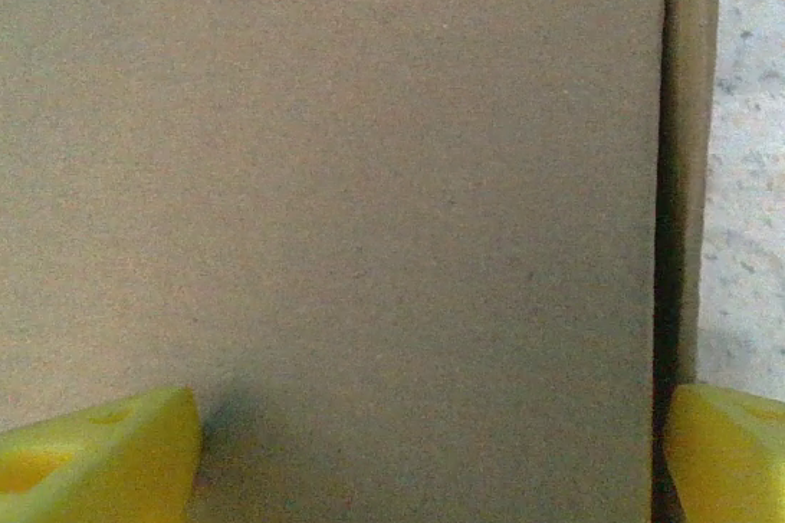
(1) How far forward must the end effector still travel before its fingertips draw even with the cardboard near (325, 178)?
Solution: 1.2 inches.
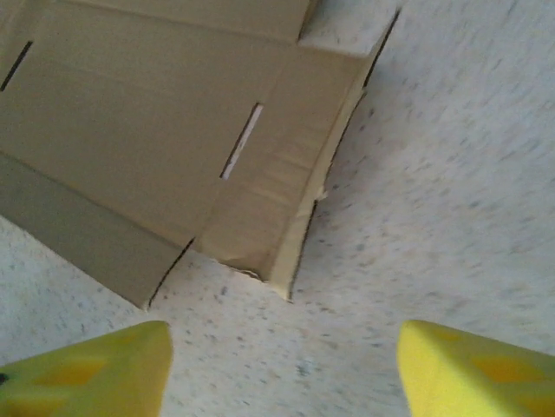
(2) How far forward must the end effector still travel before its fingertips draw even with the cardboard near (166, 125)?
Solution: 7.5 inches.
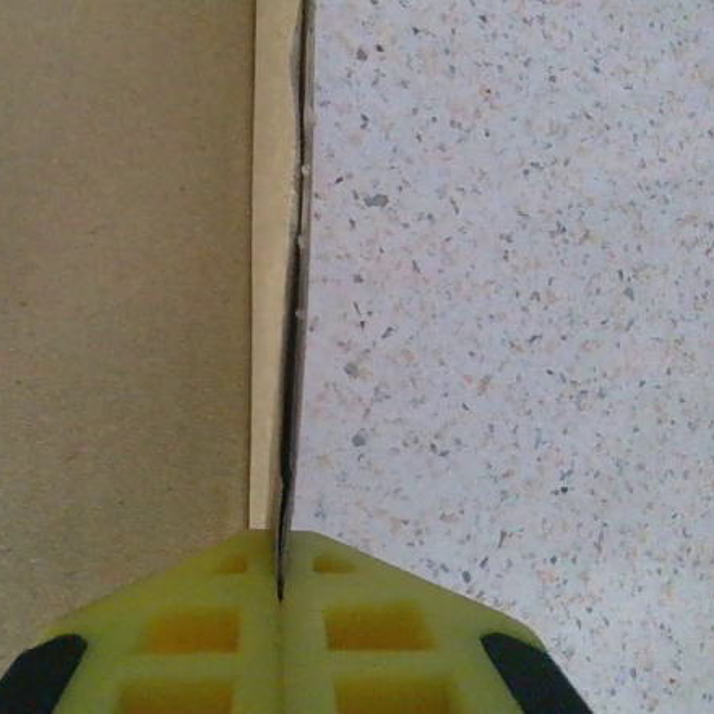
(3) How far forward must the end effector still travel before its fingertips draw even with the cardboard near (7, 421)?
Solution: 1.3 inches.
